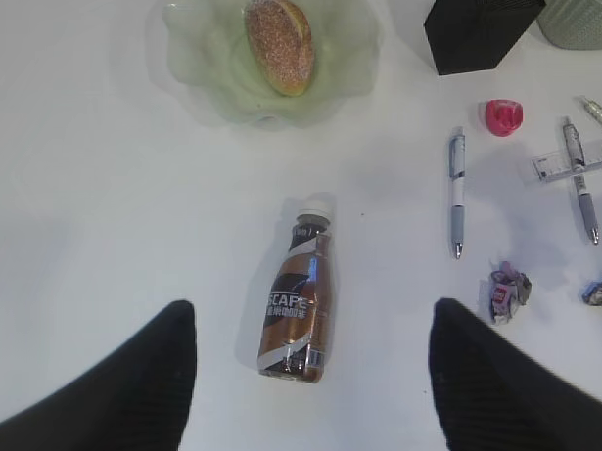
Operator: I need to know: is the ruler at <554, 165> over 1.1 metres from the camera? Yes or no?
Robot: no
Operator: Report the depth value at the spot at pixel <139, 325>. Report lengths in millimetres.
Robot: ~452 millimetres
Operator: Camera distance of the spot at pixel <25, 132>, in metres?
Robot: ~0.49 metres
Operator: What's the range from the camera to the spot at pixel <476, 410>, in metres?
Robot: ~0.09 metres
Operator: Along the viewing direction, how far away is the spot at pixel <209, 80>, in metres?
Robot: ~0.51 metres
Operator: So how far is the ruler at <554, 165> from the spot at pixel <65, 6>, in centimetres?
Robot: ~57 centimetres
